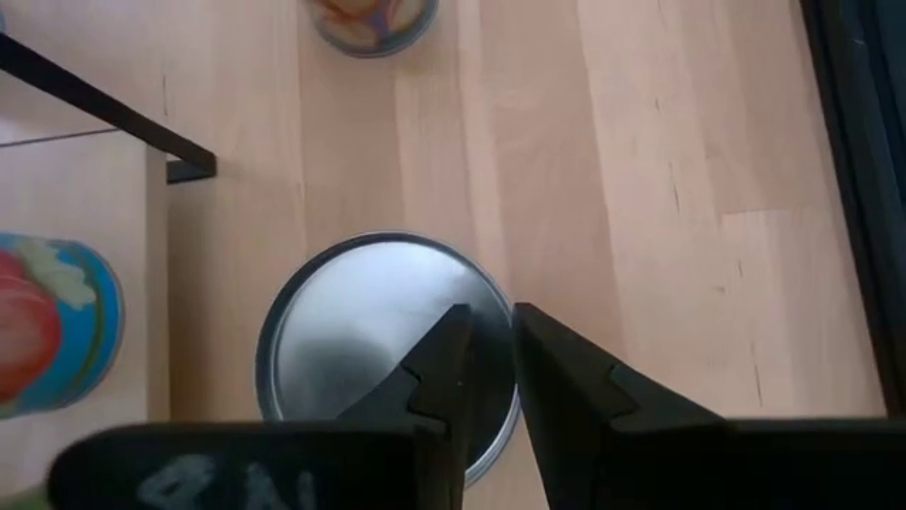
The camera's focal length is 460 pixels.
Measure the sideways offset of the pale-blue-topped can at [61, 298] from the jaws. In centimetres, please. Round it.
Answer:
Left: 14cm
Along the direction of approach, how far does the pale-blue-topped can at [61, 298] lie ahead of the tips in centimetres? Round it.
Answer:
4cm
